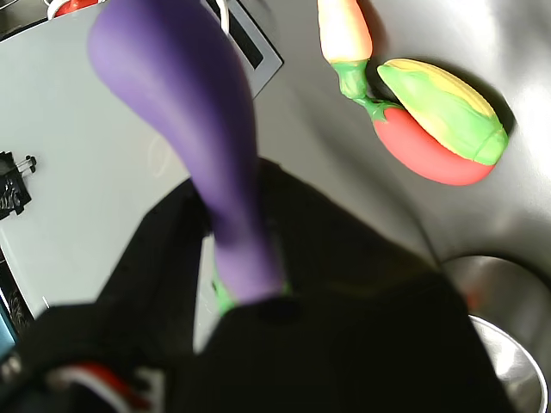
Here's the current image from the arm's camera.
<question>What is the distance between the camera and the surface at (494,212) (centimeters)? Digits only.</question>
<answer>28.0</answer>
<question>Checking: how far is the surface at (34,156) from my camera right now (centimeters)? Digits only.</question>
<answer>47.2</answer>
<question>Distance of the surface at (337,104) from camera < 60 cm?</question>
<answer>Yes</answer>
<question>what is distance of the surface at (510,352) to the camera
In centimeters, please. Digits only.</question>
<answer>30.3</answer>
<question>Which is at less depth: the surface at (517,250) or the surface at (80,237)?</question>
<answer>surface at (517,250)</answer>
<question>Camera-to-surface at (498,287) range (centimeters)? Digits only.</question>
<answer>25.4</answer>
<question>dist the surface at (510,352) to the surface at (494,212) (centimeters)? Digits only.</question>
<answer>17.0</answer>
